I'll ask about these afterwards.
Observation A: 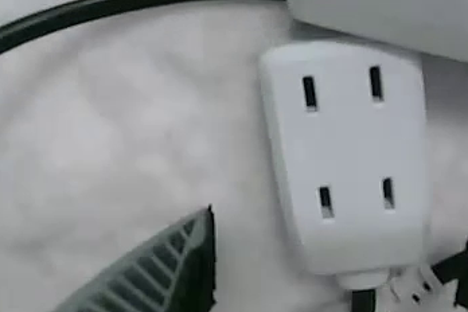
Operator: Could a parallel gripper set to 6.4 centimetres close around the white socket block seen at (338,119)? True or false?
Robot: true
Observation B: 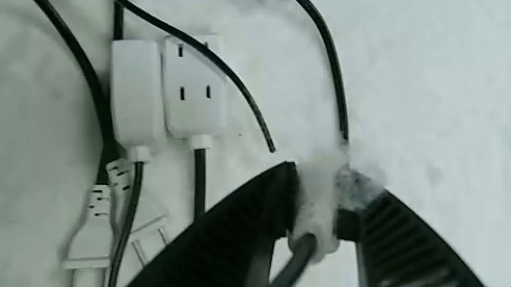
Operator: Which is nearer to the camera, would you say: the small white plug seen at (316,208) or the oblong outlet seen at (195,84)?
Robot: small white plug
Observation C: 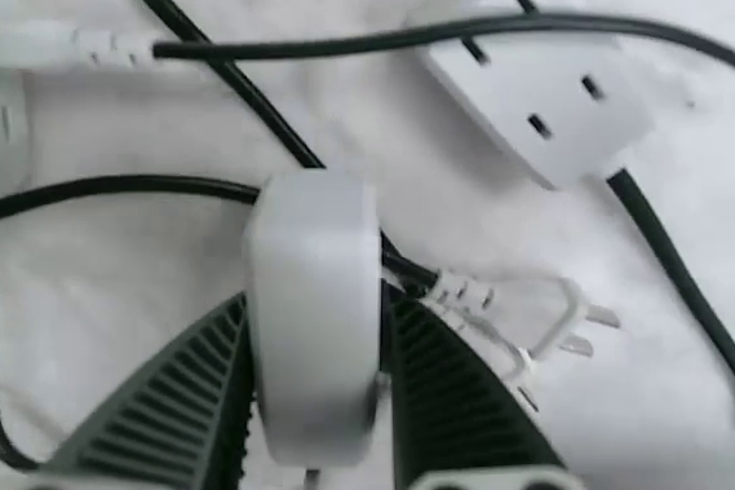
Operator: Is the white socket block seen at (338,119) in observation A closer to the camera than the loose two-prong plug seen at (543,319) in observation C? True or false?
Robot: true
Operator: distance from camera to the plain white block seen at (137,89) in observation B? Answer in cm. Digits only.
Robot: 21.6
